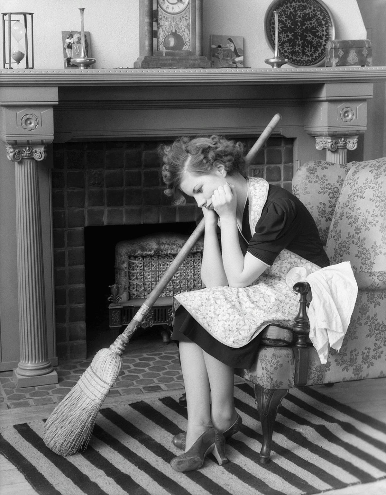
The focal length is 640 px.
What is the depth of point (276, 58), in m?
2.725
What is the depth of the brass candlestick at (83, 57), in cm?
251.8
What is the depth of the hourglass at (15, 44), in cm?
246.1
